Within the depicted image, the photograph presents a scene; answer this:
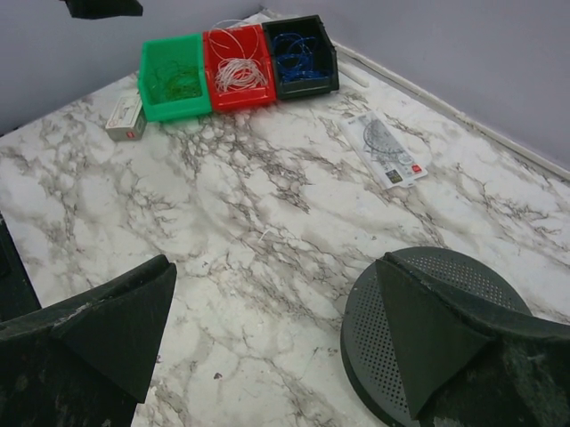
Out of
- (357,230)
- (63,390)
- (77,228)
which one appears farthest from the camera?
(77,228)

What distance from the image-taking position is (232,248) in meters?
0.511

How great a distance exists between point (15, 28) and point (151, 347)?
799 millimetres

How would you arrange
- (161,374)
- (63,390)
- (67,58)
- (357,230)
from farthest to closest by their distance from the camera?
(67,58) > (357,230) > (161,374) > (63,390)

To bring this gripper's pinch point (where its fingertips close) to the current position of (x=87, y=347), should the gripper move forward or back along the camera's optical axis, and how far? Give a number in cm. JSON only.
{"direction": "back", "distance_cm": 6.3}

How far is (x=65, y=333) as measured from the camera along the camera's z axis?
3.04 inches

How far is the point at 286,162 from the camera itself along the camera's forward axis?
59.9cm

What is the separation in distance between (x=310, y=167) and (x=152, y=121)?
1.009 ft

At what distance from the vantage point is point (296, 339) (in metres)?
0.434

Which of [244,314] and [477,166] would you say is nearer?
[244,314]

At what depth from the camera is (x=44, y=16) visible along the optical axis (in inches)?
25.99

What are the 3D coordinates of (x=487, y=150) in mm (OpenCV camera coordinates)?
(338, -110, 585)

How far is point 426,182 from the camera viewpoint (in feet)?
1.822

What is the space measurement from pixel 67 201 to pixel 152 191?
5.81 inches

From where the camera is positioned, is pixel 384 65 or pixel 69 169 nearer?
pixel 69 169

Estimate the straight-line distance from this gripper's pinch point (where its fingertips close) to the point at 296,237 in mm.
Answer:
367

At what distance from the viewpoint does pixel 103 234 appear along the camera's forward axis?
54.1 cm

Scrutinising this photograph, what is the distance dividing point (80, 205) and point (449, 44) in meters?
0.685

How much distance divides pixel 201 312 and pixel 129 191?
0.853 ft

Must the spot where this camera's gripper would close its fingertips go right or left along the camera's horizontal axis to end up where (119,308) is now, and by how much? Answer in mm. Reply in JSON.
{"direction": "left", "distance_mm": 44}

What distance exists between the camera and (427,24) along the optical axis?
608 mm

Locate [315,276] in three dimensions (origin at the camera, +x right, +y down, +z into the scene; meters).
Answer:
(0.038, 0.083, 0.479)

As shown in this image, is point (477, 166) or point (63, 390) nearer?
point (63, 390)

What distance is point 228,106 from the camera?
648mm

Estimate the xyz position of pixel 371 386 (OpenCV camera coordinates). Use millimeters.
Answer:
(82, 167, 339)

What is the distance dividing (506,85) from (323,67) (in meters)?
0.326

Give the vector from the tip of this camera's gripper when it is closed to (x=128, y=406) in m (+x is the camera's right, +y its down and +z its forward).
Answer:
(-0.044, 0.040, -0.042)
